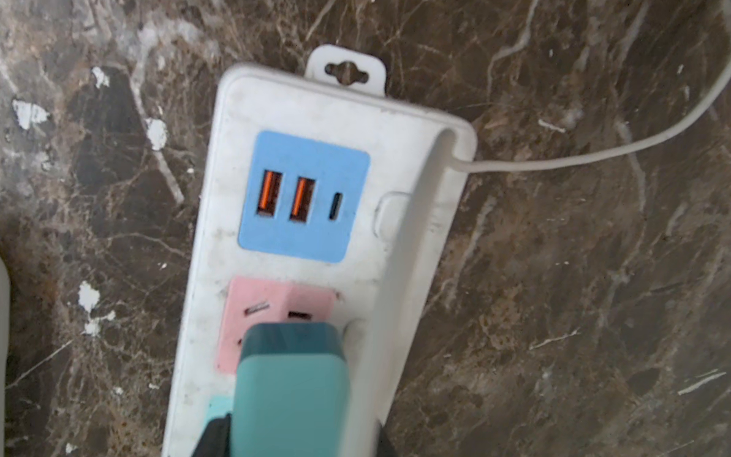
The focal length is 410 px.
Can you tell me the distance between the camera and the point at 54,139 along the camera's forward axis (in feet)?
0.39

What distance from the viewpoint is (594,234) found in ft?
0.64

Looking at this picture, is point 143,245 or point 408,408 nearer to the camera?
point 143,245

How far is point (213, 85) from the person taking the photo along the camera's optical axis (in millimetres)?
127

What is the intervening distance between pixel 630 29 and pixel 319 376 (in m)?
0.16

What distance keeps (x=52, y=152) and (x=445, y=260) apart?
15.0 centimetres

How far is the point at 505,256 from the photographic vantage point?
185 mm

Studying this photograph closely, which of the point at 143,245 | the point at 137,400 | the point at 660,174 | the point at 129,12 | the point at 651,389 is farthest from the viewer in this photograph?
the point at 651,389

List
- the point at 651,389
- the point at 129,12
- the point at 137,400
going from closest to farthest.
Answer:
the point at 129,12 → the point at 137,400 → the point at 651,389

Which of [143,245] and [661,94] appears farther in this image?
[661,94]

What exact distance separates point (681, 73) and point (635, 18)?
0.03 metres

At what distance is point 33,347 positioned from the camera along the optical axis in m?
0.14

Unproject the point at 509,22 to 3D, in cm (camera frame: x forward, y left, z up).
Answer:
(15.0, -4.9, 6.7)

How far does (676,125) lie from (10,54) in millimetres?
242

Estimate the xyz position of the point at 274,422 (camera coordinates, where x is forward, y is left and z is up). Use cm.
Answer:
(8.4, 1.9, -3.7)

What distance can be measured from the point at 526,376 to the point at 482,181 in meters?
0.10

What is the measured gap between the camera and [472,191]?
170 mm

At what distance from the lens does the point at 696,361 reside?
0.24 m

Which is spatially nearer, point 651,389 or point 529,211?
point 529,211

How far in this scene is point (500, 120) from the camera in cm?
16.2

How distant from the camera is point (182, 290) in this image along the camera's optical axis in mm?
148

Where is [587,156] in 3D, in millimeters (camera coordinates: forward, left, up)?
(179, -85, 27)
